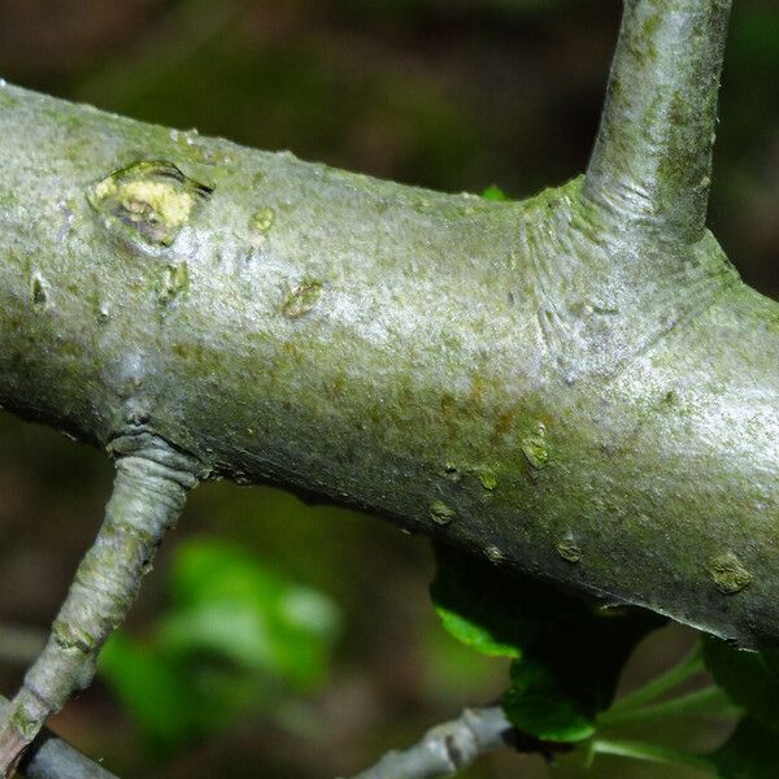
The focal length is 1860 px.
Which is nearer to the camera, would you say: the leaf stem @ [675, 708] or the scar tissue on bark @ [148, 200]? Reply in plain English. Of the scar tissue on bark @ [148, 200] and the leaf stem @ [675, 708], the one nearer the lens is the scar tissue on bark.
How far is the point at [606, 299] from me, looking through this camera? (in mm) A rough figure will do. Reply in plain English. The estimated depth of the point at [606, 299] from the camera is 208 millimeters.
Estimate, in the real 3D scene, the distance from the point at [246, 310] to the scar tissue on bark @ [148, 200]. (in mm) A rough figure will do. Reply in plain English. The straight-line distance between the point at [246, 310] and the scar tissue on bark @ [148, 200] is 18 millimeters.
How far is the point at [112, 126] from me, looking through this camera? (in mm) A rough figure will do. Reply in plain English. Looking through the camera, the point at [112, 126] is about 223 millimeters away.
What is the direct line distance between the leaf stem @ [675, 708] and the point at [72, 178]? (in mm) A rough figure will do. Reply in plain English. The distance of the leaf stem @ [675, 708] from the point at [72, 178] is about 120 millimeters.
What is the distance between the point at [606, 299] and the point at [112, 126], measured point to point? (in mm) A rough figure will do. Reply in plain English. The distance separating the point at [606, 299] and the point at [112, 126] is roughly 63 millimeters.
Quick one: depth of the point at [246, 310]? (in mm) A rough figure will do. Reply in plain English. Measured from the camera, the point at [246, 310] is 213 millimeters away.
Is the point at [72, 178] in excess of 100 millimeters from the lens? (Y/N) Y
